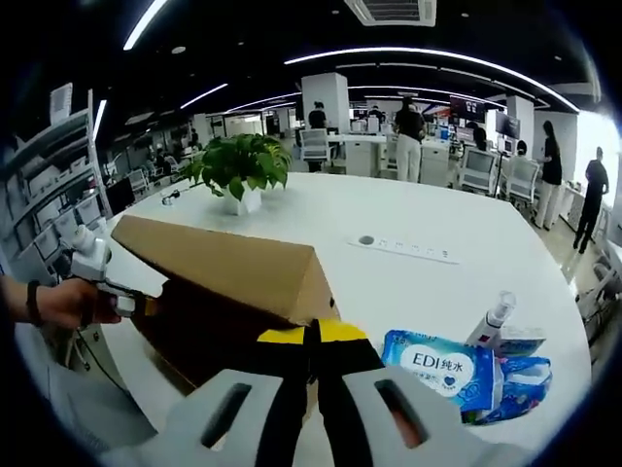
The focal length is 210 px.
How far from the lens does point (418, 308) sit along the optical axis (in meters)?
0.312

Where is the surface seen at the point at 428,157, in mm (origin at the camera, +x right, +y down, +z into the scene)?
(1577, -993, 2340)

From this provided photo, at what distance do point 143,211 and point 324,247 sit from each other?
1.162 metres

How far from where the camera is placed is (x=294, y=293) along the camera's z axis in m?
0.089

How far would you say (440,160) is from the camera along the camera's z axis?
2.283 metres

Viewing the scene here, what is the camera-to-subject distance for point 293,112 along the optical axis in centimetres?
532.2

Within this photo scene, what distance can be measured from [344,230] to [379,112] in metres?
5.536

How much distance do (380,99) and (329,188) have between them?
5.942m

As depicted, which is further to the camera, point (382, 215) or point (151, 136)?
point (151, 136)

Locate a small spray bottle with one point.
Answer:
(494, 316)

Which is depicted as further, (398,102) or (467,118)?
(398,102)

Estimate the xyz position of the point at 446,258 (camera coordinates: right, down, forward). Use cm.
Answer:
(32.4, 6.8, 41.4)

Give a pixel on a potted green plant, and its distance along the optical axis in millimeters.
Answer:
[241,168], 603 millimeters

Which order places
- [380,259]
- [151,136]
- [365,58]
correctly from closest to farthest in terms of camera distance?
[380,259]
[365,58]
[151,136]

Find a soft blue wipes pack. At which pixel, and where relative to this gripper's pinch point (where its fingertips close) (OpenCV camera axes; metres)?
(437, 365), offset (0.148, 0.115, 0.053)

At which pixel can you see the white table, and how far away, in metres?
[408,209], 0.651 metres

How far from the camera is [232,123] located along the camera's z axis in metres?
5.484

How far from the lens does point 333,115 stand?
15.215 ft

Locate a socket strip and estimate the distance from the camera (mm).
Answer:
(403, 248), 469 mm

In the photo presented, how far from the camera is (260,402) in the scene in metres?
0.045

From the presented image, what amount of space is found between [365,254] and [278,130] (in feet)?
19.863

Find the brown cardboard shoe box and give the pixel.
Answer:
(228, 261)

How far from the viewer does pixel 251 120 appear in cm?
566.1
